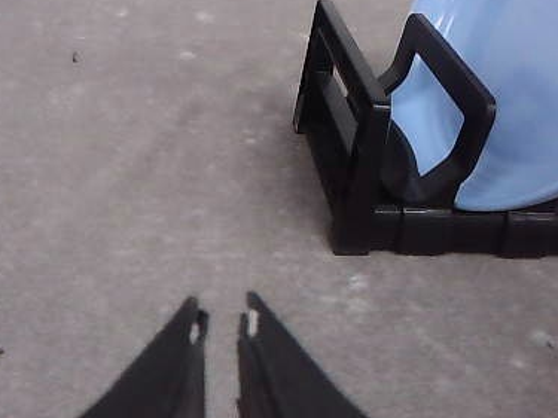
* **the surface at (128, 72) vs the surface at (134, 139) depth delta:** 6.4 centimetres
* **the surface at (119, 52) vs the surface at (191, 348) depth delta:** 35.8 centimetres
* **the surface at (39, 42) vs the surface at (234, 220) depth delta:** 12.7 centimetres
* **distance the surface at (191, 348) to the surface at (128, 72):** 36.6 centimetres
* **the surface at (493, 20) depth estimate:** 38.8 centimetres
